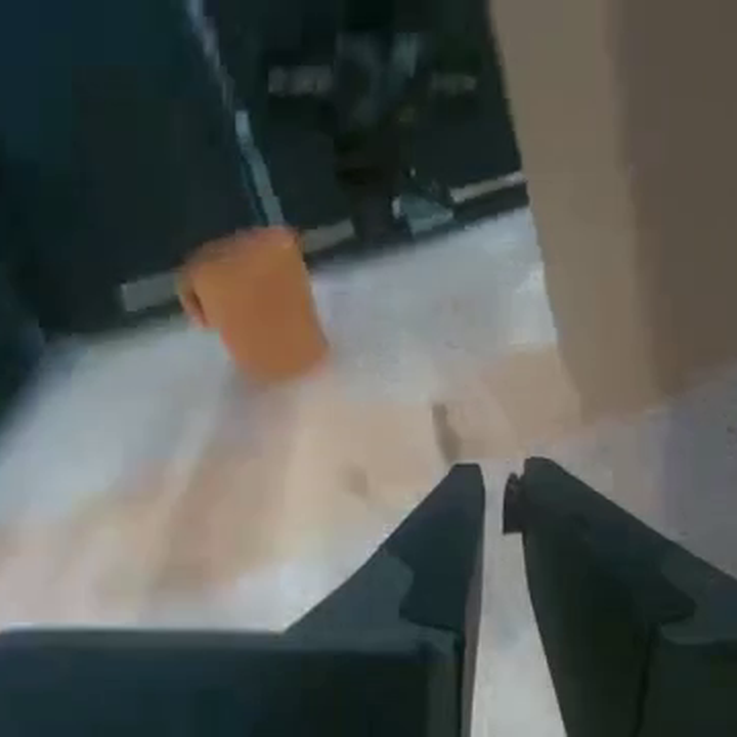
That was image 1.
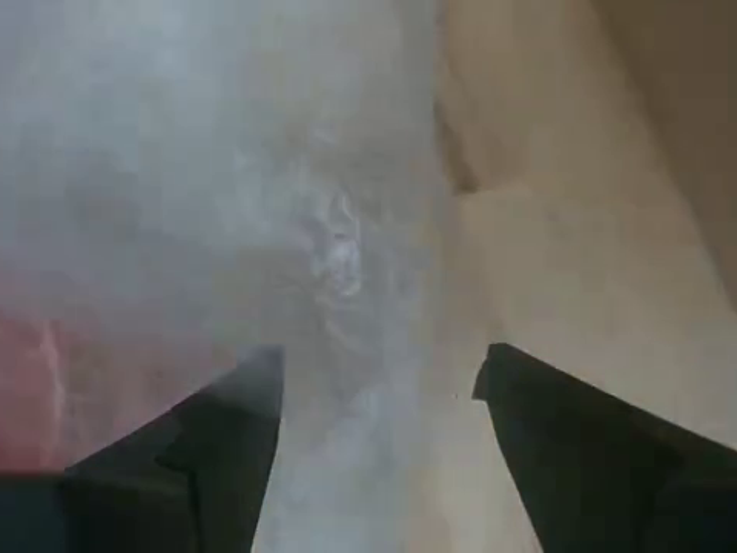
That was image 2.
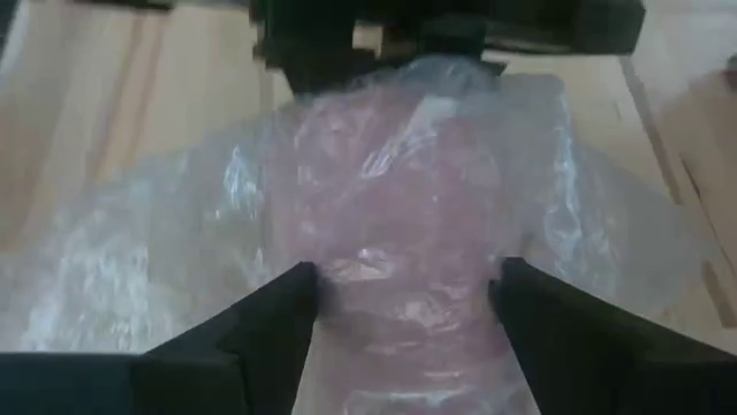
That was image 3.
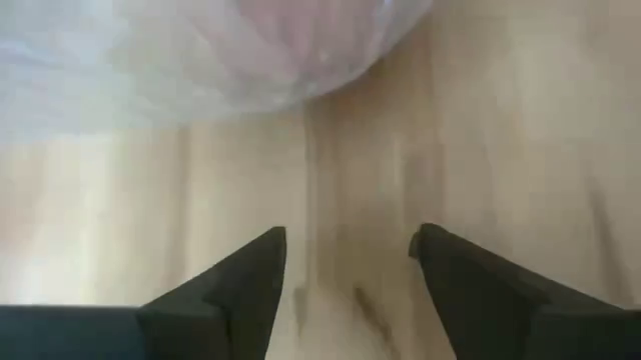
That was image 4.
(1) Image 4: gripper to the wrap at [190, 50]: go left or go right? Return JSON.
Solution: {"estimate": "left"}
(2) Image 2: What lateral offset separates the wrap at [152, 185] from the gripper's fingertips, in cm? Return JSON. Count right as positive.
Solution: {"right_cm": -7.8}
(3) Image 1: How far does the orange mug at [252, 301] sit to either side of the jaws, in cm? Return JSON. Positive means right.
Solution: {"right_cm": -14.5}
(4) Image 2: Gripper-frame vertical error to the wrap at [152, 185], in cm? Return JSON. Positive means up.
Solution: {"up_cm": 2.4}
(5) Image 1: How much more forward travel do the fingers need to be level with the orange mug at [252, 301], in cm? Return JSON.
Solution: {"estimate_cm": 38.4}
